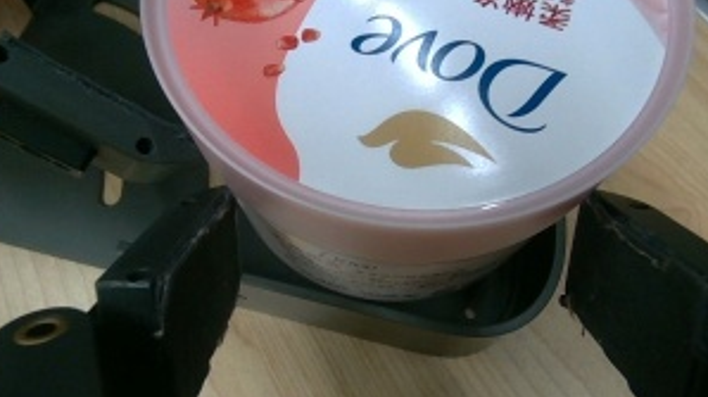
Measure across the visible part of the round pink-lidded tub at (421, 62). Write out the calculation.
Physical span ≈ 6.8 cm
Edge pixels: (174, 105), (671, 105)
Span in pixels = 671 - 174 = 497 px
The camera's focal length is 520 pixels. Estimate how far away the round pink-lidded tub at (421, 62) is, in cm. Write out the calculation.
Depth = focal length · physical span / span in pixels = 520 · 6.8 / 497 = 7.1 cm
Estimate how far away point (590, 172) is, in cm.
6.8
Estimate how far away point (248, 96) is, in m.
0.072
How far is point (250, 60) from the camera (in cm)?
7.3
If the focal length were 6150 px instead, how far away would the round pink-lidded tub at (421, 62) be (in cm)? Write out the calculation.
Depth = focal length · physical span / span in pixels = 6150 · 6.8 / 497 = 84.1 cm
